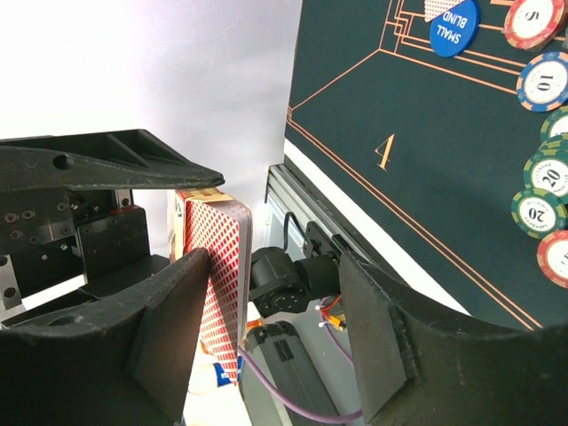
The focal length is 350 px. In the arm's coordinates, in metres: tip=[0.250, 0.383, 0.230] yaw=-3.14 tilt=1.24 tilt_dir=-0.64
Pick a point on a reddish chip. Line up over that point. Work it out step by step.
Reddish chip: at (553, 248)
Where the gripper would land: (275, 255)
Offset right in the image ≈ -0.002 m
Offset up in the image ≈ -0.028 m
Image right, in the arm's axes = (cos(yaw), sin(yaw)) = (cos(-3.14), sin(-3.14)) = (-1.000, -0.002)
Image up, in the arm's axes = (-sin(yaw), cos(yaw)) = (0.002, -1.000)
Move = offset right · image right + offset up · image up = -0.002 · (-1.000, -0.002) + (-0.028) · (0.002, -1.000) = (0.002, 0.028) m
Target = tip + move = (0.250, 0.383) + (0.002, 0.028) = (0.252, 0.411) m
Length of the move = √(0.002² + 0.028²) = 0.028 m
Lined up already (within 0.02 m)? 0.028 ≥ 0.02, so no
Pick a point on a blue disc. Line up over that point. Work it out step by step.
Blue disc: at (454, 28)
Where the gripper would land: (275, 255)
Offset right in the image ≈ -0.117 m, ignoring height (the point only appears right of the landing spot because of the viewpoint)
Offset up in the image ≈ 0.133 m
Image right, in the arm's axes = (cos(yaw), sin(yaw)) = (cos(-3.14), sin(-3.14)) = (-1.000, -0.002)
Image up, in the arm's axes = (-sin(yaw), cos(yaw)) = (0.002, -1.000)
Move = offset right · image right + offset up · image up = -0.117 · (-1.000, -0.002) + 0.133 · (0.002, -1.000) = (0.117, -0.133) m
Target = tip + move = (0.250, 0.383) + (0.117, -0.133) = (0.367, 0.250) m
Length of the move = √(0.117² + (-0.133)²) = 0.177 m
Lined up already (within 0.02 m)? 0.177 ≥ 0.02, so no
